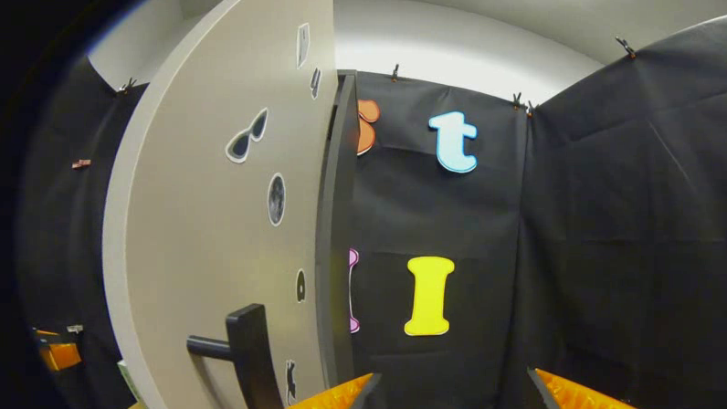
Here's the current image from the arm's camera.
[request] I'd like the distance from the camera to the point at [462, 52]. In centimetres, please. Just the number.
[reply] 120.0
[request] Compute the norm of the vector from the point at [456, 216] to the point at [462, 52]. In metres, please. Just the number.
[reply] 0.934
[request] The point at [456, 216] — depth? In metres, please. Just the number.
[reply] 1.006
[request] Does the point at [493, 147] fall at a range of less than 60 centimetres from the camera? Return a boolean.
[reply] False
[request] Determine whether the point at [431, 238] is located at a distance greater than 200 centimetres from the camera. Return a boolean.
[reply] False
